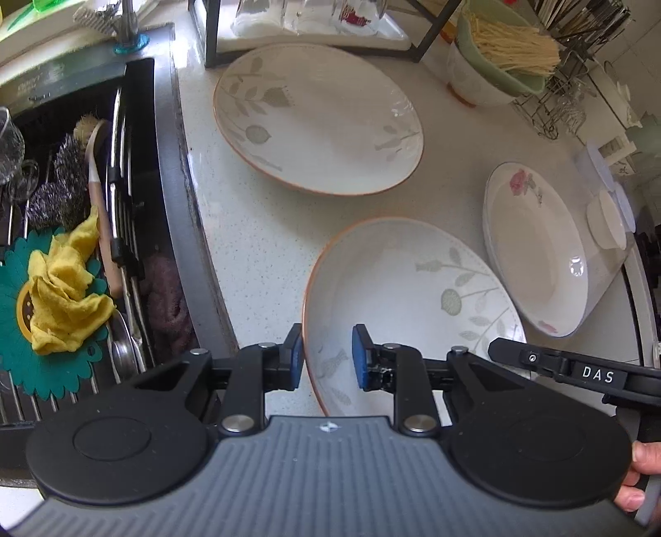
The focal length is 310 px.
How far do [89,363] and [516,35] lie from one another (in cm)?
60.6

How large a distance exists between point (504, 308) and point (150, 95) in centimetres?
38.9

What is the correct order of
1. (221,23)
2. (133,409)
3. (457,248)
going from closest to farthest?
(133,409) → (457,248) → (221,23)

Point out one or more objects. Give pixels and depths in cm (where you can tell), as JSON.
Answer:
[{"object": "yellow cloth", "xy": [66, 298], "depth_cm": 19.3}, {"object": "dark sink", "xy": [136, 198]}]

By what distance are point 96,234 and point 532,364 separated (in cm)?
36.4

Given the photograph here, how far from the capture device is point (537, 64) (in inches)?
10.78

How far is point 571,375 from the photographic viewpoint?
0.466 feet

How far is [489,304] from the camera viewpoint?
212 mm

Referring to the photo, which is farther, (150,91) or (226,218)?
(150,91)

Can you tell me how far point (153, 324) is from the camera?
31.9 cm

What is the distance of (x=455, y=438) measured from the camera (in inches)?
2.06

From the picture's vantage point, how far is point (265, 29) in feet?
0.930

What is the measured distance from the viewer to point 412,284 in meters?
0.215

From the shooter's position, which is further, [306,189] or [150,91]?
[150,91]

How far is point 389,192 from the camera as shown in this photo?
271mm

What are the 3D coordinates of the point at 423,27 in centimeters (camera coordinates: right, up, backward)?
(16.9, 42.4, -43.0)

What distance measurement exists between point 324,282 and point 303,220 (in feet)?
0.243

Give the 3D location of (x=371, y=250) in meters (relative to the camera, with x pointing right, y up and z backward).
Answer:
(0.026, 0.006, -0.200)
